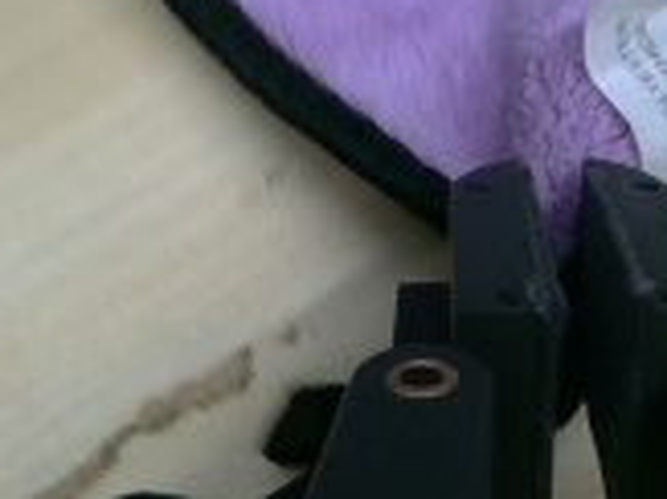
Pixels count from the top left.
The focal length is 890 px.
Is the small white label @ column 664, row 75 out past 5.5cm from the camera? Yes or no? yes
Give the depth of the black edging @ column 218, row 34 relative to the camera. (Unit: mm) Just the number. 133
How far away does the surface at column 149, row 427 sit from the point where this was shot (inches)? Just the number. 5.0
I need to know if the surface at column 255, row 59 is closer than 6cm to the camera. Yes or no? no
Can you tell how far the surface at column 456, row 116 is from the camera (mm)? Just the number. 119
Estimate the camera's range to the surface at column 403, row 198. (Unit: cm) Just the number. 11.6
